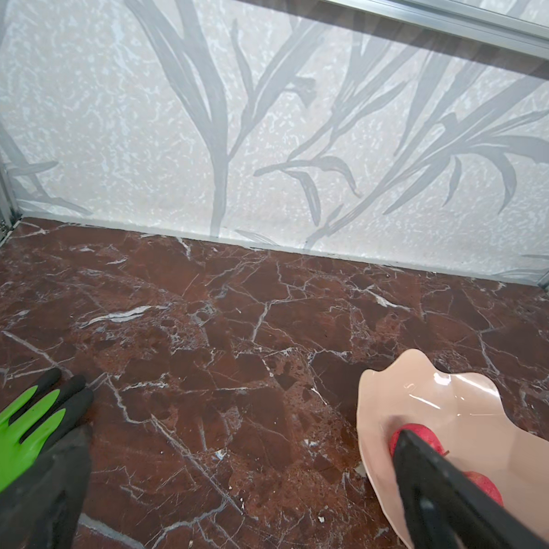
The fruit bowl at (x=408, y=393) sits 41.2 cm from the gripper's fingertips.
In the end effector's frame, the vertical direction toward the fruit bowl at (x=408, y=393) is down.
